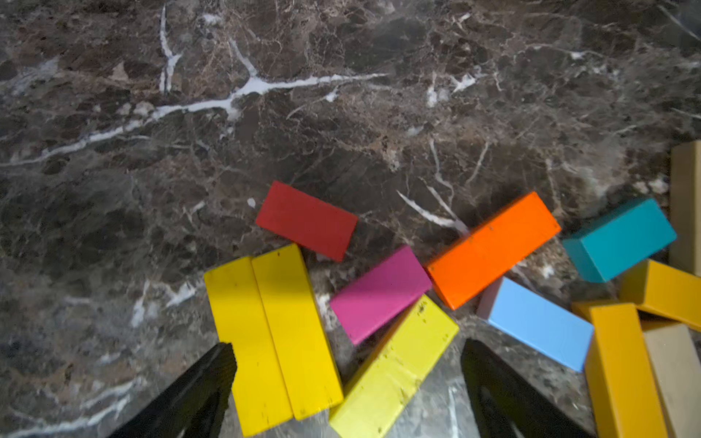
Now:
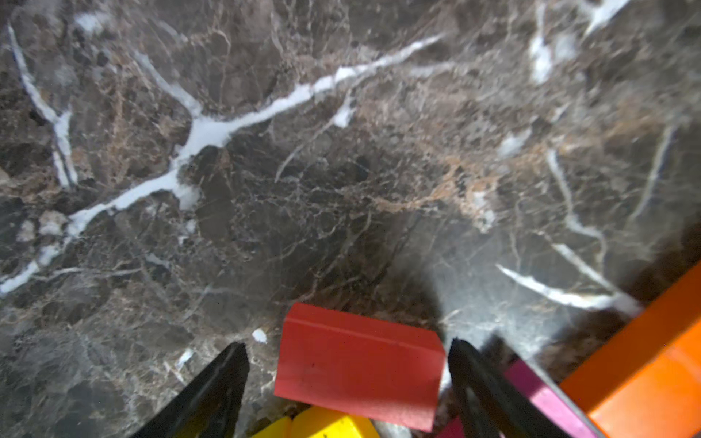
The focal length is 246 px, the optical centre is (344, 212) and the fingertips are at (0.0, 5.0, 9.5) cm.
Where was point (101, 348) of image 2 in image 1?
[143, 189]
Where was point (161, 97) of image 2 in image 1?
[236, 62]
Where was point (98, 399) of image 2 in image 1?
[127, 222]
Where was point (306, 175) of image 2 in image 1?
[304, 120]
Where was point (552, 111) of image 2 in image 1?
[434, 121]
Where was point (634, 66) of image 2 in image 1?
[473, 111]
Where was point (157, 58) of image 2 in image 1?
[241, 44]
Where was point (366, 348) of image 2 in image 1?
[315, 206]
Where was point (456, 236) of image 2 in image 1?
[378, 170]
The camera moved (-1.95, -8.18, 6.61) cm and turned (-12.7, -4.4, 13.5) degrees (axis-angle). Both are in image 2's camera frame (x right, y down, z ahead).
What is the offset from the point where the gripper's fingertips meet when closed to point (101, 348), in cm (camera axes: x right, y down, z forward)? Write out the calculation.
In image 1: (143, 189)
Lens distortion: small
Corrected for the turn = (143, 189) rotated by (12.7, 4.4, -13.5) degrees = (162, 180)
Parallax in y = 180 - 348 = -168 px
Pixels from centre = 180 - 212 = -32 px
Depth = (focal length * move down - pixels from centre * move ahead) / parallax = (246 * (-8.18) - (-32) * 6.61) / (-168) = (-2012.28 - (-211.52)) / (-168) = -1800.76 / (-168) = 10.7 cm
Right of the camera: about -10.6 cm
Down from the camera: about 5.6 cm
From the fingertips = (right, down, depth) - fingertips = (-10.6, 5.6, 10.7) - (0.0, 5.0, 9.5) = (-10.6, 0.6, 1.2) cm
Would closing now pinch that exact spot? no
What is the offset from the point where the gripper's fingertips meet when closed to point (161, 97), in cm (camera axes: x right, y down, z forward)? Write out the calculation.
In image 1: (236, 62)
Lens distortion: small, but non-square pixels can throw off triangulation
Estimated depth: about 10.5 cm
Right of the camera: about -7.8 cm
Down from the camera: about -4.6 cm
From the fingertips = (right, down, depth) - fingertips = (-7.8, -4.6, 10.5) - (0.0, 5.0, 9.5) = (-7.8, -9.6, 1.0) cm
Would closing now pinch that exact spot? no
